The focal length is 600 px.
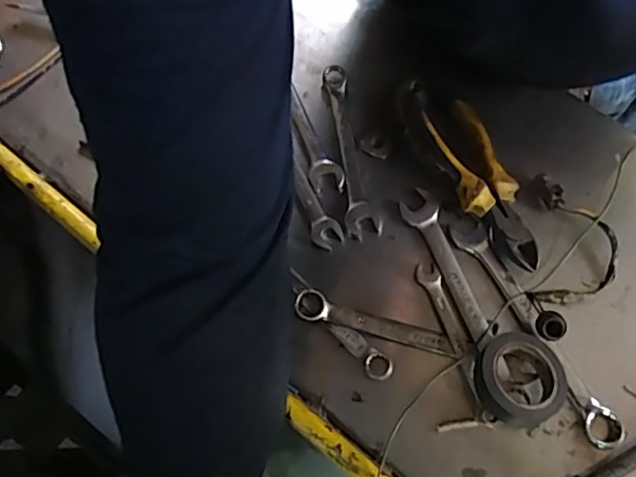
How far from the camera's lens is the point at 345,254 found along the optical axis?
1.435ft

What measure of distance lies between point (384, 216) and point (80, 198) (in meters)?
0.228

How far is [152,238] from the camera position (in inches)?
11.81

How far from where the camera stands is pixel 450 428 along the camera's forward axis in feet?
1.297

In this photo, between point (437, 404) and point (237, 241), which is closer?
point (237, 241)

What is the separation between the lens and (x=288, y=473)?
462mm

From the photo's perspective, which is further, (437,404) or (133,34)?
(437,404)

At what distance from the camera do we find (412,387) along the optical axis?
1.322 feet

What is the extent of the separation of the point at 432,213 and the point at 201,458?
0.220 metres

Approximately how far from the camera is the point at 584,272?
42.2cm

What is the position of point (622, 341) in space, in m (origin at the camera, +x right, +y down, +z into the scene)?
(0.213, 0.072, 0.407)

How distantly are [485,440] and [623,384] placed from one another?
0.103 meters

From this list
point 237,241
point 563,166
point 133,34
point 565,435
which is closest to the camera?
point 133,34

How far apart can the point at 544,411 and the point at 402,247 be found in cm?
14.3

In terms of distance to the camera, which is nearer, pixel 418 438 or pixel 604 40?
pixel 604 40

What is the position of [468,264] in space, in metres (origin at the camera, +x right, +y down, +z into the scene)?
(0.109, 0.019, 0.428)

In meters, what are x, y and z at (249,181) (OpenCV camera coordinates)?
(-0.031, -0.027, 0.284)

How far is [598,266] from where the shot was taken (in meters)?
0.420

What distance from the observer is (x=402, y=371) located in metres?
0.406

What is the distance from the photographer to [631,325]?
40.9cm

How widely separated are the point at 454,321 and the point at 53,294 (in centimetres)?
33.6

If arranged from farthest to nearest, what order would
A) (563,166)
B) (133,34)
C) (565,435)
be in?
1. (563,166)
2. (565,435)
3. (133,34)

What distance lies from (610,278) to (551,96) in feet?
0.509
